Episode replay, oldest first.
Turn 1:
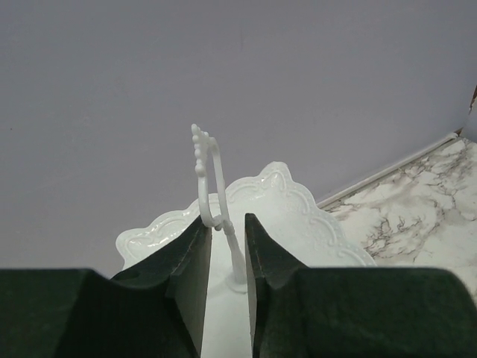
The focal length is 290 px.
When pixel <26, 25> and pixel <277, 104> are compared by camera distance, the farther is pixel <277, 104>.
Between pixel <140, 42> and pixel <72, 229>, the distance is 9.6 inches.
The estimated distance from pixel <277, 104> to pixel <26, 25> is 11.3 inches.
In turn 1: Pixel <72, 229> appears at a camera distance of 14.5 inches.
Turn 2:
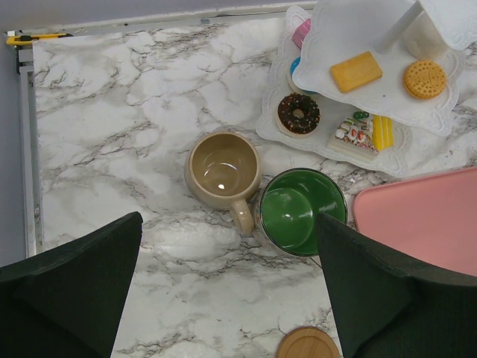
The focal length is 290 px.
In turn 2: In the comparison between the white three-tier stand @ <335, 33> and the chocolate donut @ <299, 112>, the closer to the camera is the white three-tier stand.
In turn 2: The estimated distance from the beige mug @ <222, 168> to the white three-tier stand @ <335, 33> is 8.8 inches.
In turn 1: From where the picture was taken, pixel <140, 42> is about 11.4 inches away.
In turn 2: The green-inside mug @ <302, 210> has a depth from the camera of 16.6 inches.
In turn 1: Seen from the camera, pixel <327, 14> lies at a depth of 14.5 inches.
